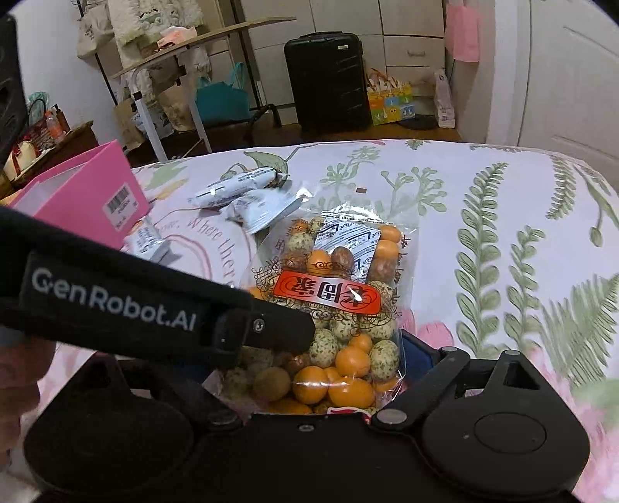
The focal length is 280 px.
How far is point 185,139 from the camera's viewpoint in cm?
143.8

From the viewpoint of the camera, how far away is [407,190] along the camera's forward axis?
0.25m

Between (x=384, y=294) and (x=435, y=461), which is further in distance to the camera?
(x=384, y=294)

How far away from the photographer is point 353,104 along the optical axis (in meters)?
1.25

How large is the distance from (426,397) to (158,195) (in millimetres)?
400

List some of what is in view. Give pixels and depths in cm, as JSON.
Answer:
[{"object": "black suitcase", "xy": [329, 77], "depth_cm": 115.0}, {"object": "pink box", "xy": [85, 194], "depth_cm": 23.4}, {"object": "red label", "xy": [329, 293], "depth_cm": 14.0}]

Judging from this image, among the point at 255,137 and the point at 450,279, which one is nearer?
the point at 450,279

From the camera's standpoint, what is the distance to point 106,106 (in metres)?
1.30

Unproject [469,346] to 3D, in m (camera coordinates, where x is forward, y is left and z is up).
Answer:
(0.144, -0.095, -0.045)

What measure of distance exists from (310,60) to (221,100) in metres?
0.48

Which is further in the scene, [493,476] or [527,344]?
[527,344]

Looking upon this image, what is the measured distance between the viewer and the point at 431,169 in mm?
270

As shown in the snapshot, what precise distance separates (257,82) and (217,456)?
5.469 ft

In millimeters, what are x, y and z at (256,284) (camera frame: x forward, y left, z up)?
(148, 26, -8)

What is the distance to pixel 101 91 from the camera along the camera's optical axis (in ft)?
3.98

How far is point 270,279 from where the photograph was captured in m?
0.15

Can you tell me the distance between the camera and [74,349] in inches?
7.81

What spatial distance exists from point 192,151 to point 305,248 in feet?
3.89
